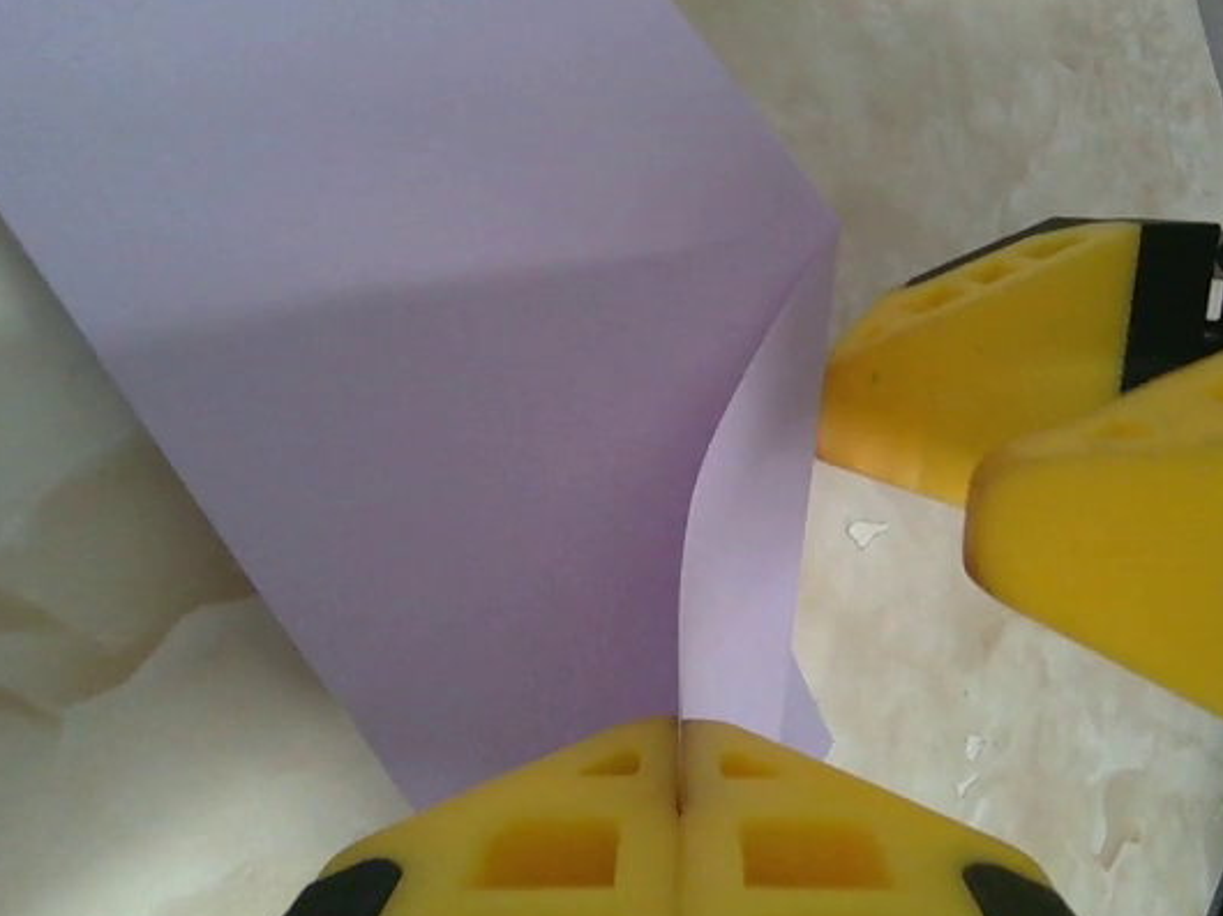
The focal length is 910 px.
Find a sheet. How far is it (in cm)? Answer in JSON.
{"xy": [411, 338], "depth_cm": 13.2}
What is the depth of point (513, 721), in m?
0.135
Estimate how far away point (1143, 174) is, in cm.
40.1
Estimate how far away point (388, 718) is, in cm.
13.1
